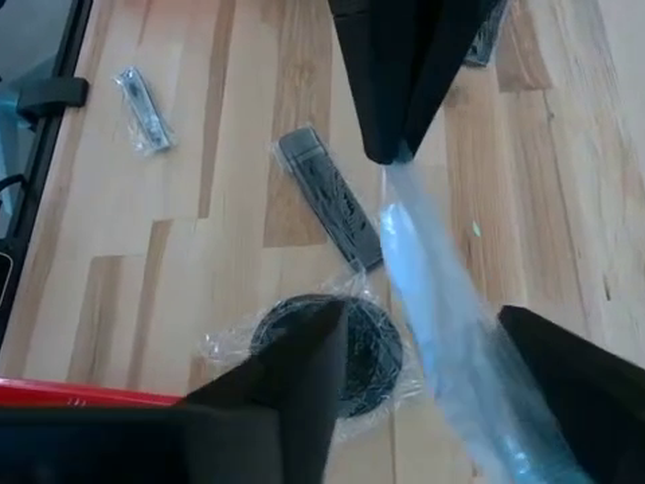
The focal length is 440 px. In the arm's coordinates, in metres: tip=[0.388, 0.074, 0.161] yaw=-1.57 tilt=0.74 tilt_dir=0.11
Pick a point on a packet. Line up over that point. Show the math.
Packet: at (422, 283)
Spot straight below the gripper: (423, 317)
Error right in the picture ≈ 0.000 m
Error up in the picture ≈ 0.006 m
Picture right, in the arm's axes = (cos(yaw), sin(yaw)) = (cos(-1.57), sin(-1.57)) = (0.001, -1.000)
Picture up, in the arm's axes = (-sin(yaw), cos(yaw)) = (1.000, 0.001)
Move = error right × picture right + error up × picture up = 0.000 × (0.001, -1.000) + 0.006 × (1.000, 0.001) = (0.006, 0.000) m
Target = tip + move = (0.388, 0.074) + (0.006, 0.000) = (0.394, 0.074) m
Length of the move = √(0.006² + 0.000²) = 0.006 m
Lined up to begin with (within 0.02 m)? 0.006 < 0.02, so yes
